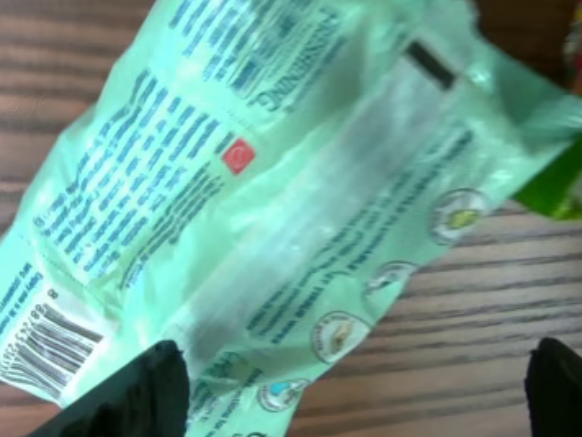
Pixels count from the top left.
Q: If a robot mixed up left and right and fetched what it thought was the right one of the pale green packet @ (314, 125) and the barcode strip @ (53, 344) in this image, which would it bring, the barcode strip or the pale green packet @ (314, 125)?
A: The barcode strip.
Q: If the pale green packet @ (314, 125) were shoved sideways into the barcode strip, which side of the pale green packet @ (314, 125) would take the hit, right or left, as the camera sees it?
A: Left.
Q: In pixel coordinates where y counts downward from the top row, which of the barcode strip or the pale green packet @ (314, 125) has the larger y value?
A: The barcode strip.
